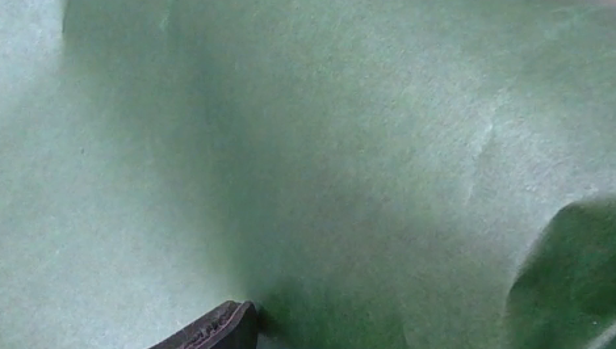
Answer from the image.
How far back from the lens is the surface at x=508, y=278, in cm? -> 10.6
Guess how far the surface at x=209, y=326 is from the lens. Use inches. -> 4.8
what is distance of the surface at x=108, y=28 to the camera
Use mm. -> 205
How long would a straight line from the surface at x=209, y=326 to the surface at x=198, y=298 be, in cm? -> 5.4
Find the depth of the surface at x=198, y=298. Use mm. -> 174
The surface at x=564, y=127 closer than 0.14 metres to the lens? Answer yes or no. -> yes
